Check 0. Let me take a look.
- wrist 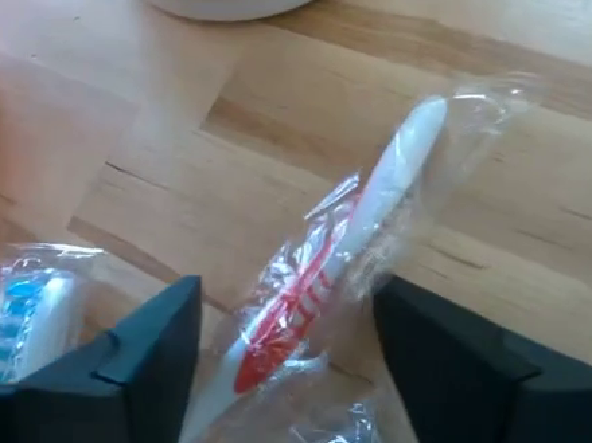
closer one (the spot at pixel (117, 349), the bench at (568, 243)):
The spot at pixel (117, 349)
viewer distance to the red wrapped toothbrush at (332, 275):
0.115 meters
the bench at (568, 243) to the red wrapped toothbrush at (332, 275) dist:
0.058 meters
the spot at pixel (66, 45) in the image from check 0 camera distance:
0.148 meters
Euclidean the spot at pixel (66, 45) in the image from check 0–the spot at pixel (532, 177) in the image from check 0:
0.156 meters
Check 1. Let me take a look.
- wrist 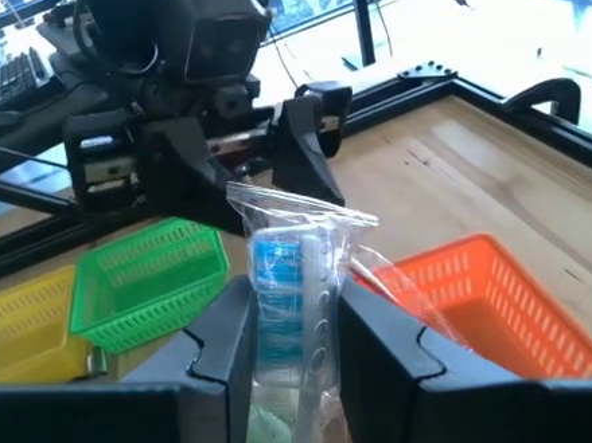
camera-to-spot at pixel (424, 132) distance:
0.563 meters
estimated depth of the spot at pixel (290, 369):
0.093 meters
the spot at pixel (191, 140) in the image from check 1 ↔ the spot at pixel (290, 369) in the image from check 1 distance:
0.156 meters
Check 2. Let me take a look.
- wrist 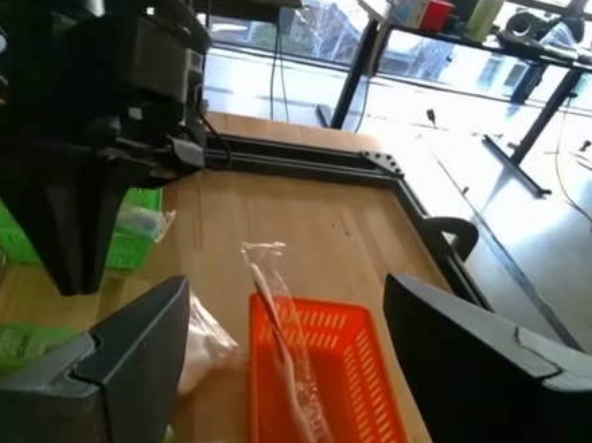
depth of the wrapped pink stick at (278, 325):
0.366 meters
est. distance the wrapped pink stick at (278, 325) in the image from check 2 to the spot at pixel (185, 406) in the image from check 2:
0.098 meters
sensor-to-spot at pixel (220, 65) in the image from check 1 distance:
0.245 meters
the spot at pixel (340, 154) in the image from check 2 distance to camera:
0.718 meters
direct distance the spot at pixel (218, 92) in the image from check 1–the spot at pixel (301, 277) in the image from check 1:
0.192 meters
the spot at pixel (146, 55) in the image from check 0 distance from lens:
0.143 meters
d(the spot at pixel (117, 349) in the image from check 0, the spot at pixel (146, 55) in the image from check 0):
0.113 meters
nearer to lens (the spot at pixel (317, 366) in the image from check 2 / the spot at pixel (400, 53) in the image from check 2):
The spot at pixel (317, 366) in the image from check 2
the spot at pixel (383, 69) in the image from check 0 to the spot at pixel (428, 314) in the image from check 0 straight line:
0.081 meters
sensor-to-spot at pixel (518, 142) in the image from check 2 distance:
3.467 meters
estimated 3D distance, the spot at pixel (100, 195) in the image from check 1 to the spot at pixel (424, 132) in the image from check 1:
0.438 meters
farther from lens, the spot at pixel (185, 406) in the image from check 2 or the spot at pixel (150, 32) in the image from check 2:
The spot at pixel (185, 406) in the image from check 2
